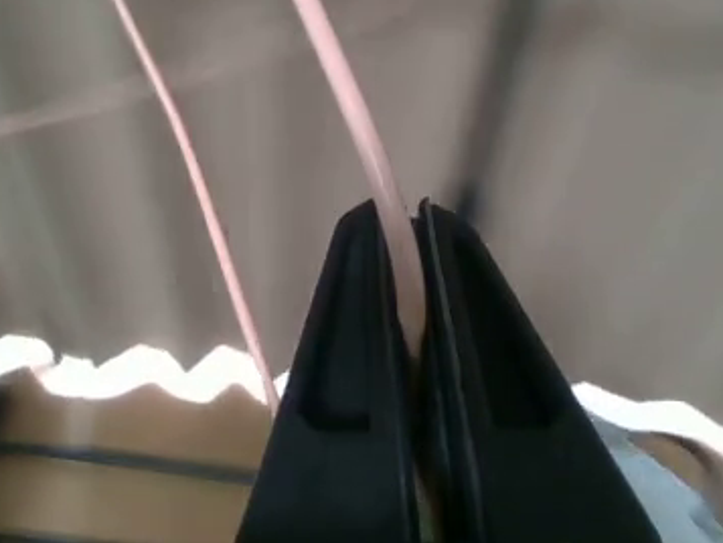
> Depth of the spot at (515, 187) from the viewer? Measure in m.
Depth: 1.00 m.
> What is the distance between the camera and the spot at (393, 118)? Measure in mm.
The camera is 872 mm from the spot at (393, 118).
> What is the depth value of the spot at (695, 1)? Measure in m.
The spot at (695, 1) sits about 0.78 m away.
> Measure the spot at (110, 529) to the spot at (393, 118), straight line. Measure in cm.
About 81 cm apart.
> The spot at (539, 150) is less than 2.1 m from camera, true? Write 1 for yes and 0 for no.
1
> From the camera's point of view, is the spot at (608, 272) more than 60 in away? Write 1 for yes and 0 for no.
0
